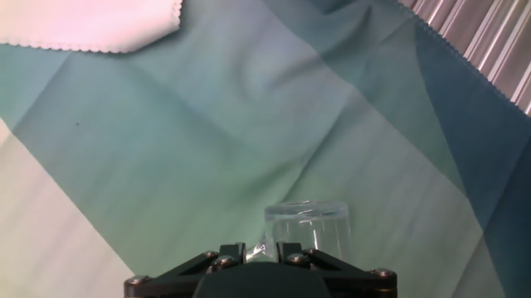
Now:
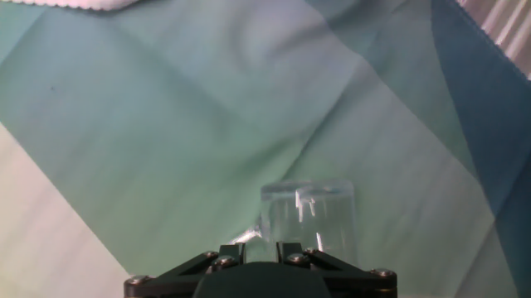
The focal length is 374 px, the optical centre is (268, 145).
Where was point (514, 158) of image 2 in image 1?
[499, 174]
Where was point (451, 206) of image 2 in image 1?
[441, 221]
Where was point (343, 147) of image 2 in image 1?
[339, 169]
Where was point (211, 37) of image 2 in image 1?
[217, 73]
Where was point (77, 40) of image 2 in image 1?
[98, 80]
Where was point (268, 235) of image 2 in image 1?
[272, 251]
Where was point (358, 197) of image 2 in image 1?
[354, 214]
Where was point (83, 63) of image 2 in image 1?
[103, 100]
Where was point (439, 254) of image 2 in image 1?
[431, 266]
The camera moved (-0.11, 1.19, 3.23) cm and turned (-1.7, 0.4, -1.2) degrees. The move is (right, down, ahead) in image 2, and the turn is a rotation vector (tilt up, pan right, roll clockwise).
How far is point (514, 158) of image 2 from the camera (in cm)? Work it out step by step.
Same point in image 1: (499, 174)
Lens distortion: small
Without the rotation = (499, 174) rotated by (1.7, -0.4, 1.2) degrees = (494, 168)
Disparity in x = 494 - 514 = -20 px
Pixels from centre = 494 - 268 = 226 px
Depth = (focal length * move right - pixels from centre * move ahead) / disparity = (374 * (-0.11) - 226 * 3.23) / (-20) = (-41.14 - 729.98) / (-20) = -771.12 / (-20) = 38.6 cm
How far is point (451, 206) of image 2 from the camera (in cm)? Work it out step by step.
Same point in image 1: (441, 221)
Lens distortion: small
Without the rotation = (441, 221) rotated by (1.7, -0.4, 1.2) degrees = (435, 213)
Disparity in x = 435 - 451 = -16 px
Pixels from centre = 435 - 268 = 167 px
Depth = (focal length * move right - pixels from centre * move ahead) / disparity = (374 * (-0.11) - 167 * 3.23) / (-16) = (-41.14 - 539.41) / (-16) = -580.55 / (-16) = 36.3 cm
